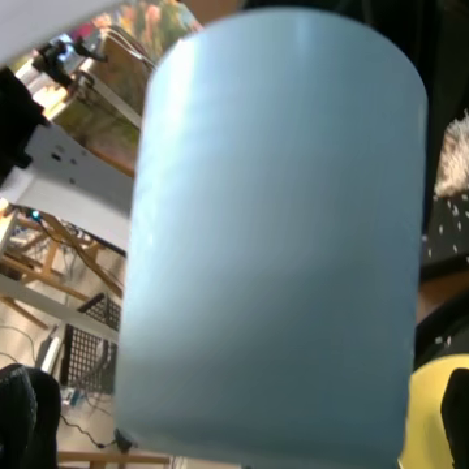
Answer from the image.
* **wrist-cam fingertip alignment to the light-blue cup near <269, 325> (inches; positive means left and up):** 0, 1
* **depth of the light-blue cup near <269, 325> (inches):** 3
